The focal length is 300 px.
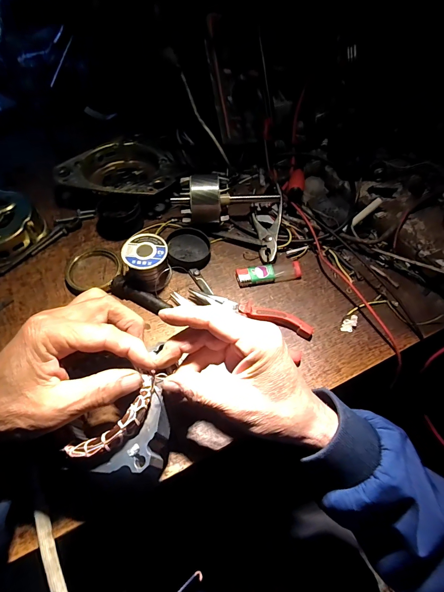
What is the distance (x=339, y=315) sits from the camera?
1.187ft

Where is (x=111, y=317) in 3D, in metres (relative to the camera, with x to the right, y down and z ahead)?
(-0.091, 0.018, 0.245)

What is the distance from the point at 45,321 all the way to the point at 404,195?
485 mm

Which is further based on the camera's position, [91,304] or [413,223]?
[413,223]

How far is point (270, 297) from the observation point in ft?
1.224

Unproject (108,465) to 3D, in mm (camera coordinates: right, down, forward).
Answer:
(-82, 124, 218)

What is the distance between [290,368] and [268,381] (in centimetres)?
2.1

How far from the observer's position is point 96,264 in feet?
1.275

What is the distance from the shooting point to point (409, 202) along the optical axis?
42.8 centimetres

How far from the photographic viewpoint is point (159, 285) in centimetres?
37.8

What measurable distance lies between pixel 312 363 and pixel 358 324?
82mm

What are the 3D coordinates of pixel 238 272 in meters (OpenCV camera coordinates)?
(0.021, -0.030, 0.385)

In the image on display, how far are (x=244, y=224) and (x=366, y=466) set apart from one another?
1.076 ft

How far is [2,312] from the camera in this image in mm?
351

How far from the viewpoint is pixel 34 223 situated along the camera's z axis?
40.2 centimetres

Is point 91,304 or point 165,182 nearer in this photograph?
point 91,304

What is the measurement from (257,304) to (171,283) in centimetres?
11.2

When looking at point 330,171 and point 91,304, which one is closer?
point 91,304

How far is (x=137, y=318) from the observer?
0.252m

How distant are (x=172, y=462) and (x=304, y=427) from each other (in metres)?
0.131

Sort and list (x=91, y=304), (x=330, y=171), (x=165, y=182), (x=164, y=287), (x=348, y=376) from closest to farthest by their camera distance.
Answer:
(x=91, y=304)
(x=348, y=376)
(x=164, y=287)
(x=165, y=182)
(x=330, y=171)

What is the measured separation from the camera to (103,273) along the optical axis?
1.258 ft

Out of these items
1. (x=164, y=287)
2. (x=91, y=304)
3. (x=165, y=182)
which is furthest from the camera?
(x=165, y=182)
